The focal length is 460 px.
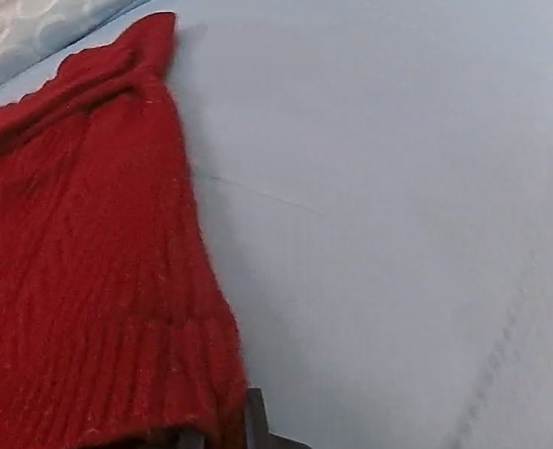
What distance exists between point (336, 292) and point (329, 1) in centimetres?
35.1

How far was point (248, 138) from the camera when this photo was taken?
260mm

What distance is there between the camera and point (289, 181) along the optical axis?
0.714ft

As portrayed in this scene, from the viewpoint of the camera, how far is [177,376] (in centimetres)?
13.7

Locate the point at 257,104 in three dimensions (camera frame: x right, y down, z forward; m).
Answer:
(-0.011, -0.076, 0.289)

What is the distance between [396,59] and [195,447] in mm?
263

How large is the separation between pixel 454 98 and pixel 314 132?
0.258 feet

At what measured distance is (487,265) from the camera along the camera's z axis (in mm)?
149

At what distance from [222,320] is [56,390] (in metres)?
0.066

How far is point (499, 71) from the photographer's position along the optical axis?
239mm

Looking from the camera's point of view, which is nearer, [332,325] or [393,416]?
[393,416]

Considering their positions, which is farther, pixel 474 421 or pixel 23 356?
pixel 23 356

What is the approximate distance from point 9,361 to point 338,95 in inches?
8.77

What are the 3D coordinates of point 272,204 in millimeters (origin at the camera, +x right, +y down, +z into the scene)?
(-2, -9, 209)

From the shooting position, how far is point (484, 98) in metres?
0.222

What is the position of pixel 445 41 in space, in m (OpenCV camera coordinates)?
(0.115, -0.125, 0.283)

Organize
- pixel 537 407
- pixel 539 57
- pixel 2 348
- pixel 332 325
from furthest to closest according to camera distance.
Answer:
1. pixel 539 57
2. pixel 2 348
3. pixel 332 325
4. pixel 537 407

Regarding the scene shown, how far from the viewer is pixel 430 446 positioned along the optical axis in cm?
11.1

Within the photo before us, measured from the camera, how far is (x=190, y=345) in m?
0.148

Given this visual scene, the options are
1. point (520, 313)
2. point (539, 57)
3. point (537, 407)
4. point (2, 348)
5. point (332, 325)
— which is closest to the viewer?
point (537, 407)

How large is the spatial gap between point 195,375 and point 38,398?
0.064 meters

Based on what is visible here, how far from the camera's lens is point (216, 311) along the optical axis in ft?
0.524

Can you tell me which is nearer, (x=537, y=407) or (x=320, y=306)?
(x=537, y=407)
